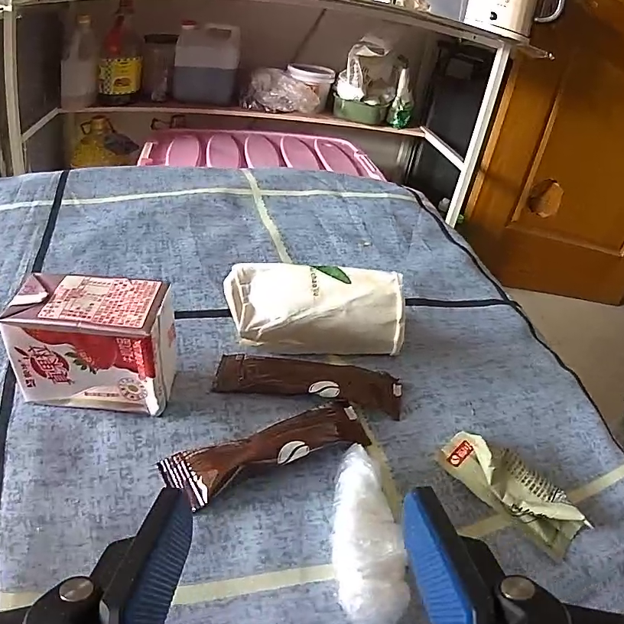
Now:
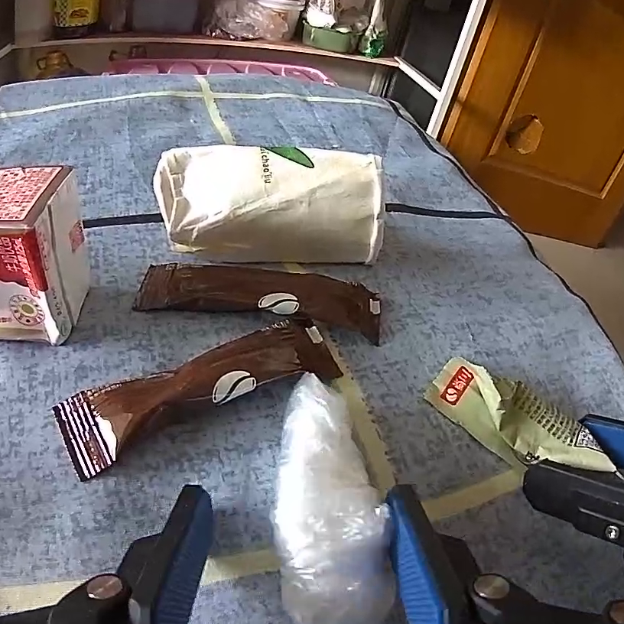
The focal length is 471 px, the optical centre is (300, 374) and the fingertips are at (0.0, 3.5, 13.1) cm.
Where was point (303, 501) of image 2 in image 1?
[353, 530]
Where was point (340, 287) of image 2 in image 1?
[370, 376]
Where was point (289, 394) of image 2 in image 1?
[336, 457]
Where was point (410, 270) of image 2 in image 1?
[426, 358]
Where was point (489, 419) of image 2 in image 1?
[483, 477]
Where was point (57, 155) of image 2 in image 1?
[132, 248]
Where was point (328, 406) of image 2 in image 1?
[369, 465]
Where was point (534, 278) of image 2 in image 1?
[531, 358]
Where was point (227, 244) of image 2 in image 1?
[283, 340]
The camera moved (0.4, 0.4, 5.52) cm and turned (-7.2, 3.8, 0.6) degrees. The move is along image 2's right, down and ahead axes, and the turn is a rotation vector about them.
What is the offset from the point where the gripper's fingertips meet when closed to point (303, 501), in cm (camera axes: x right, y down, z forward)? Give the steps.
Match in image 1: (353, 530)
Lens distortion: too large to triangulate
Depth ≈ 11.0 cm
Right of the camera = (x − centre x) × depth ÷ focal length = (303 − 300) × 11.0 ÷ 471 = 0.1 cm
Down from the camera = (y − centre y) × depth ÷ focal length = (501 − 374) × 11.0 ÷ 471 = 3.0 cm
From the fingertips = (right, down, depth) − fingertips = (0.1, 3.0, 11.0) − (0.0, 3.5, 13.1) = (0.1, -0.5, -2.1) cm
Would the fingertips close on that exact spot? yes
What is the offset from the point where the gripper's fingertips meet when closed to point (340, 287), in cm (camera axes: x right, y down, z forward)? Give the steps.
Match in image 1: (370, 376)
Lens distortion: small
With the camera's turn undone = (370, 376) rotated by (7.2, -3.8, -0.6) degrees = (338, 316)
Shift in y = 316 − 287 = 29 px
Pixels from centre = 316 − 374 = -58 px
Depth = (focal length × move down − pixels from centre × move ahead) ÷ shift = (471 × 0.4 − (-58) × 5.52) ÷ 29 = (188.4 − (-320.16)) ÷ 29 = 508.56 ÷ 29 = 17.5 cm
Right of the camera = (x − centre x) × depth ÷ focal length = (340 − 300) × 17.5 ÷ 471 = 1.5 cm
Down from the camera = (y − centre y) × depth ÷ focal length = (287 − 374) × 17.5 ÷ 471 = -3.2 cm
From the fingertips = (right, down, depth) − fingertips = (1.5, -3.2, 17.5) − (0.0, 3.5, 13.1) = (1.5, -6.7, 4.4) cm
Would the fingertips close on that exact spot? no
